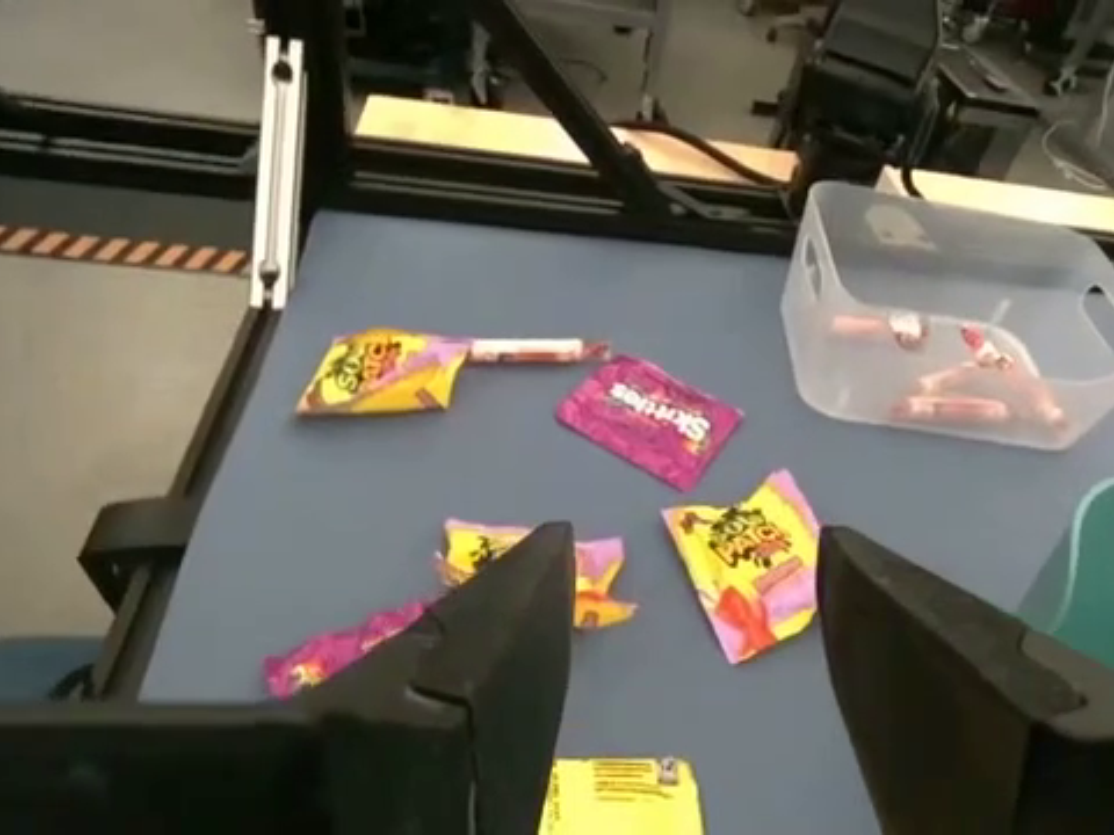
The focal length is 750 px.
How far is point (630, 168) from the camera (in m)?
0.500
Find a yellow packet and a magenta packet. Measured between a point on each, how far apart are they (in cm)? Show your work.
Yellow packet: pixel (386, 372), depth ≈ 37.6 cm
Magenta packet: pixel (634, 409), depth ≈ 40.5 cm
Gap across the image ≈ 12.6 cm
Depth gap = 40.5 - 37.6 = 2.9 cm
Straight-line distance = √(gap across the image² + depth gap²) = √(12.6² + 2.9²) = 12.9 cm
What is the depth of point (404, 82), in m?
2.385
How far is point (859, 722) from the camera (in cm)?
9.0
